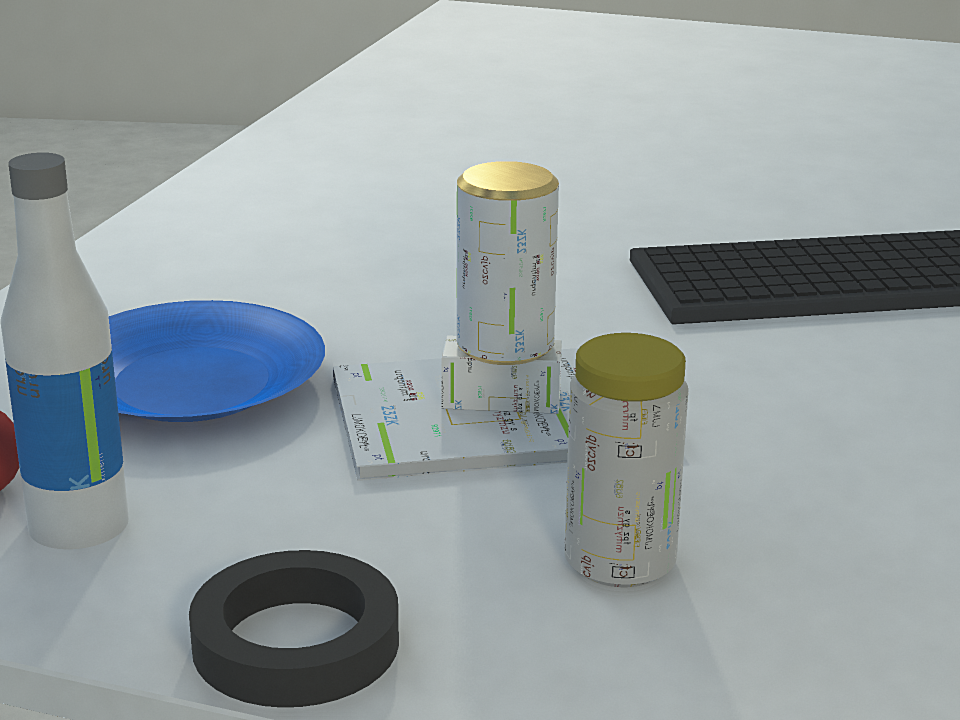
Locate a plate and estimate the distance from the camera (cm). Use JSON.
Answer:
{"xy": [208, 358], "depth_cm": 119.0}

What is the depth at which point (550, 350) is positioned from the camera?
109.7 cm

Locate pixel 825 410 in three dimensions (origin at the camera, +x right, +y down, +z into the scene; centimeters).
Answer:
(24.1, 3.5, 113.1)

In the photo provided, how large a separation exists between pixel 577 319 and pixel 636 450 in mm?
391

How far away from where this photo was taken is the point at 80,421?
0.930 meters

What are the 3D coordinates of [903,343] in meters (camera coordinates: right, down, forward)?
(0.321, -0.013, 1.231)

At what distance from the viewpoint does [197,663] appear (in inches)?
33.56

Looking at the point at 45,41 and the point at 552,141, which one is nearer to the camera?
the point at 552,141

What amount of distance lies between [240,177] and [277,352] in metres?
0.419

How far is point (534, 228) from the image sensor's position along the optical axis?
1.035 meters

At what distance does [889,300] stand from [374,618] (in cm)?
59.5

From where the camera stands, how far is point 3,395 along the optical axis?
1.143 m

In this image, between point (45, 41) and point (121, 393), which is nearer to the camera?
point (121, 393)

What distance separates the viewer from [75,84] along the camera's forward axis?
3.982m

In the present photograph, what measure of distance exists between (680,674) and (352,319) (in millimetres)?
497

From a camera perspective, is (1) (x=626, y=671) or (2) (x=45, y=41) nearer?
(1) (x=626, y=671)

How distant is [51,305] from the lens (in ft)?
2.957

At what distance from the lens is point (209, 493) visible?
102.2 centimetres
